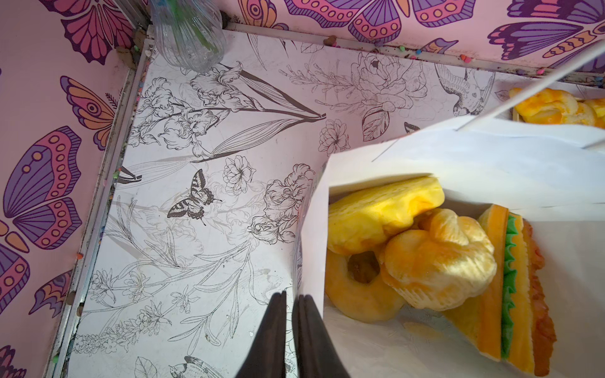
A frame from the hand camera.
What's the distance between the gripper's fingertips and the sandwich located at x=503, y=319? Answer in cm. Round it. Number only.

18

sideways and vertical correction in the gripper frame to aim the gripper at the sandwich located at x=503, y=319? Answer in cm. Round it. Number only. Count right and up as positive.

(16, -7)

